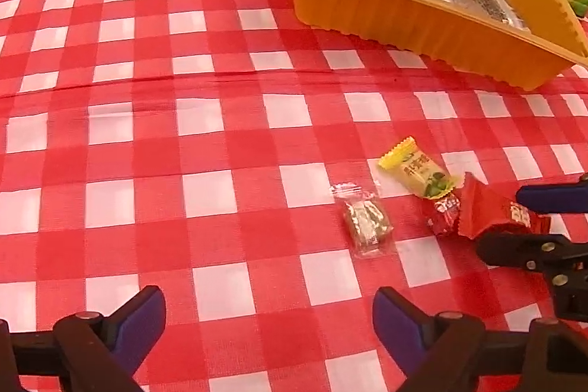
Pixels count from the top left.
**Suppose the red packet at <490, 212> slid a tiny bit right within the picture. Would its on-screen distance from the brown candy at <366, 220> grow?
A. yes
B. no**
A.

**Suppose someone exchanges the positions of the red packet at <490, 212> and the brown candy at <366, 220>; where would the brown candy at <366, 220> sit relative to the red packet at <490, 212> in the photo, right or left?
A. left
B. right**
B.

